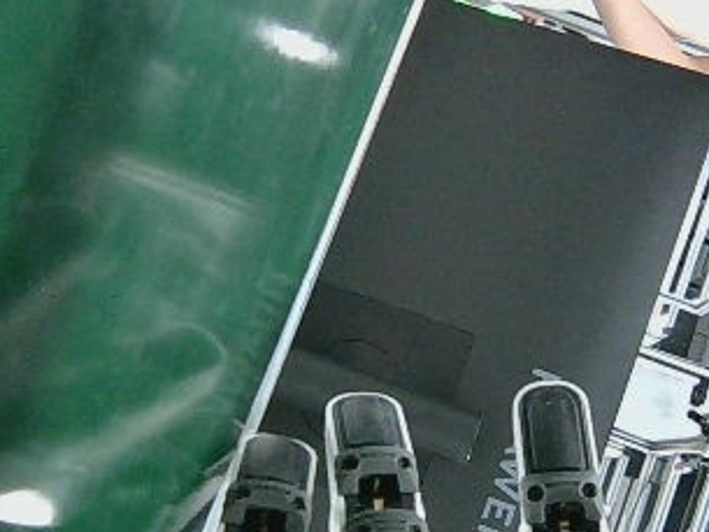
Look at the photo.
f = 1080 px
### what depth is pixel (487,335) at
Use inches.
26.4 inches

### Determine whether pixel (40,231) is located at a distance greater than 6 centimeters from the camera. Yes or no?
yes

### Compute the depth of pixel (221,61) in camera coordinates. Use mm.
121 millimeters

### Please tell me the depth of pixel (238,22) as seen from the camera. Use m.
0.121 meters

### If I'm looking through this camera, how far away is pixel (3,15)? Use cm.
7.2 centimeters

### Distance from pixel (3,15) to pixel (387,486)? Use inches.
6.7 inches

